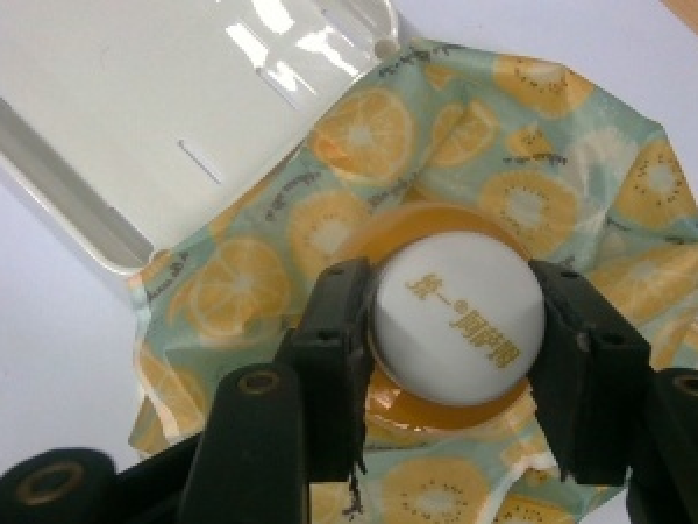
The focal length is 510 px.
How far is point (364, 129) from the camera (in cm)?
24.0
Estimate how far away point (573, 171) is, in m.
0.23
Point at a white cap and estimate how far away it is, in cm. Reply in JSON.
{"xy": [457, 315], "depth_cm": 9.1}
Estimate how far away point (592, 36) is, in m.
0.32
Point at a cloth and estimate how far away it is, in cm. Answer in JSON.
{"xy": [482, 131], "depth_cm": 26.2}
